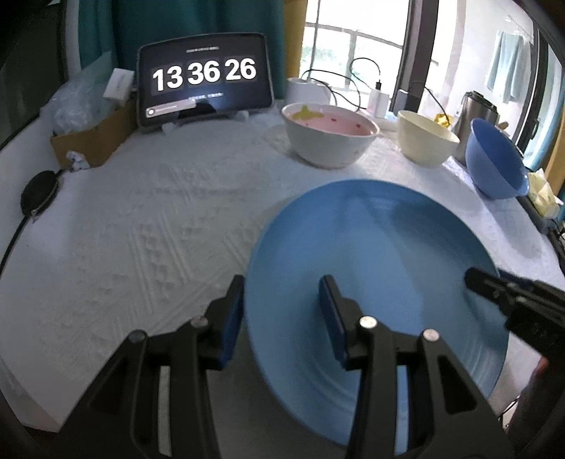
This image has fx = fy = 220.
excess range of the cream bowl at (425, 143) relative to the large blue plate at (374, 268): 10.7 cm
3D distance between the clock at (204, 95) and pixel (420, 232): 37.5 cm
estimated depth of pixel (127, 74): 19.7 cm
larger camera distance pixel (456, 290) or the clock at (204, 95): the clock at (204, 95)
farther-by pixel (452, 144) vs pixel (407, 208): 6.4 cm
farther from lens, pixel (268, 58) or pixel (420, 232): pixel (268, 58)
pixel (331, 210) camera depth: 16.5 cm
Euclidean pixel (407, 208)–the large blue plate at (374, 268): 6.9 cm
